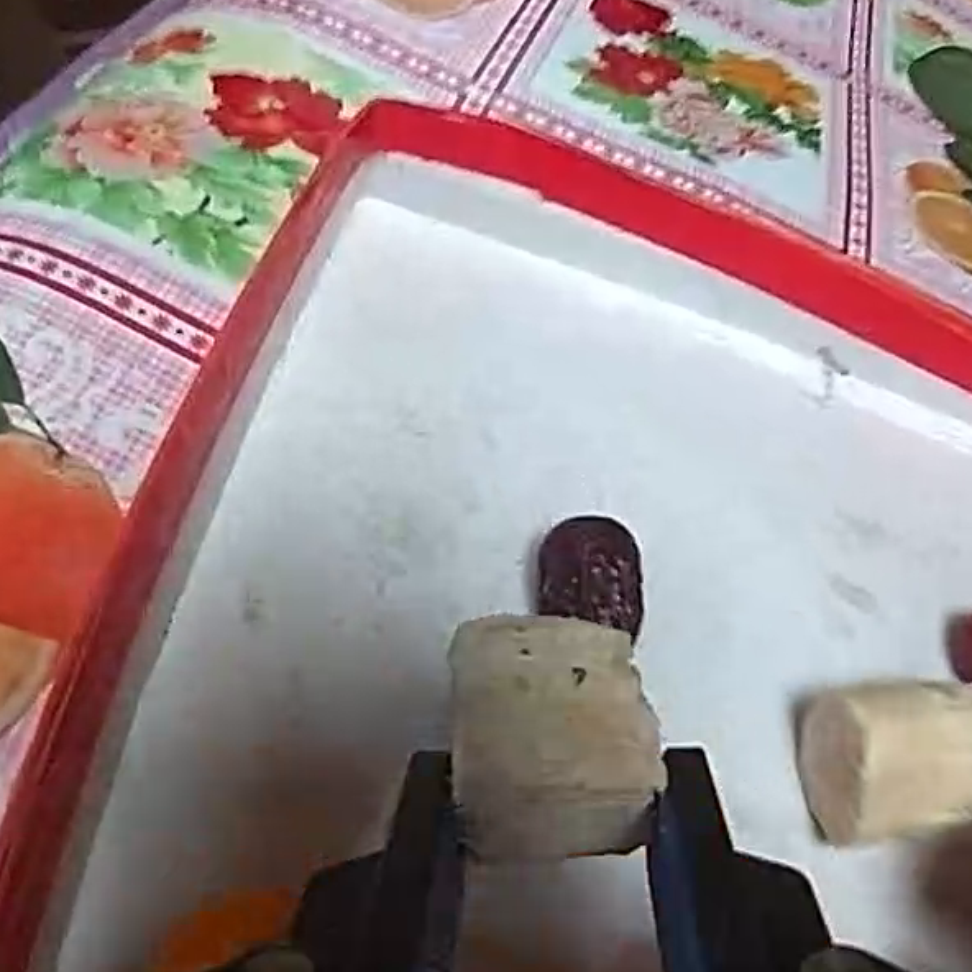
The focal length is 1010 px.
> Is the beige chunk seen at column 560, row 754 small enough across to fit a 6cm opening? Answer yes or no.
yes
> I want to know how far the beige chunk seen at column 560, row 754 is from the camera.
It's about 10.9cm away.
